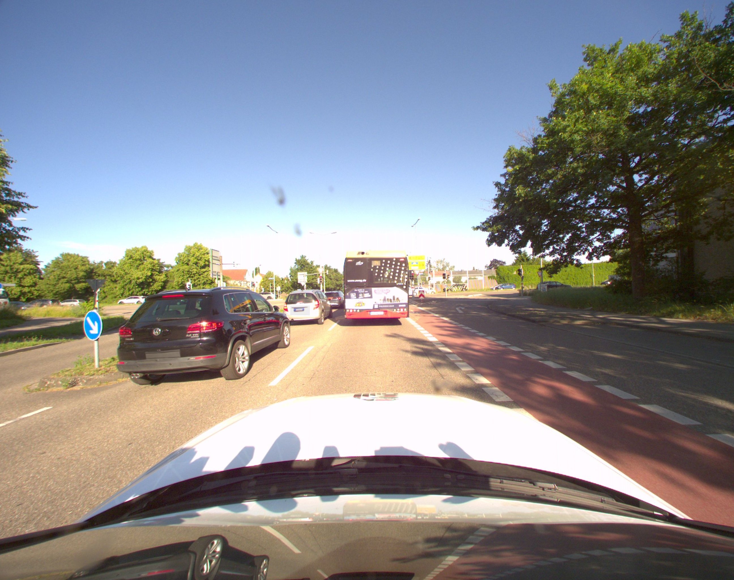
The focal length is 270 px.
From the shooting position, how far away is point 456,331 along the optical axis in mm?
9390

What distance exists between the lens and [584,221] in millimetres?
14331

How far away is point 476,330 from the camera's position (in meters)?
9.69

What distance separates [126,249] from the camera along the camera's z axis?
5726 centimetres

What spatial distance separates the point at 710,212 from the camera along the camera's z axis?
16.4 metres

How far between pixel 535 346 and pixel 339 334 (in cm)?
572

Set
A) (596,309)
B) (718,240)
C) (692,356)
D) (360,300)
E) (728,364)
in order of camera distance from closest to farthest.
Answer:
(728,364), (692,356), (360,300), (596,309), (718,240)

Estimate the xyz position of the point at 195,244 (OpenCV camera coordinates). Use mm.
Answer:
(-38140, -9335, 59263)

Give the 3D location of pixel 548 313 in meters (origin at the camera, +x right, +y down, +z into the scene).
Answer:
(8.25, 1.17, 12.81)

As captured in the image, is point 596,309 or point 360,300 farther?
point 596,309

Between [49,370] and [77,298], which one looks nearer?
[49,370]

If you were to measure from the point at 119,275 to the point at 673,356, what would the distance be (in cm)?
7526

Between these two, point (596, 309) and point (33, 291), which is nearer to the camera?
point (596, 309)

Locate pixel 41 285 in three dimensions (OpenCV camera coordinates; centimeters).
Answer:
(-6479, -67, 5379)

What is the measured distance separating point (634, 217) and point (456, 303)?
43.2 feet

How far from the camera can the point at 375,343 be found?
7.62 metres

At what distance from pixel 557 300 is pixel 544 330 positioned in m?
9.72

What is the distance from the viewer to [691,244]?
633 inches

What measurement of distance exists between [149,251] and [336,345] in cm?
7181

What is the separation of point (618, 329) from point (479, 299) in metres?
20.5

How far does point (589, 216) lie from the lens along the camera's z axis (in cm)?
1344

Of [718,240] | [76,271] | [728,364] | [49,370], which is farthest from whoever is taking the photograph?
[76,271]

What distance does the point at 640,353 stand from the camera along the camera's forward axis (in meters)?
6.21
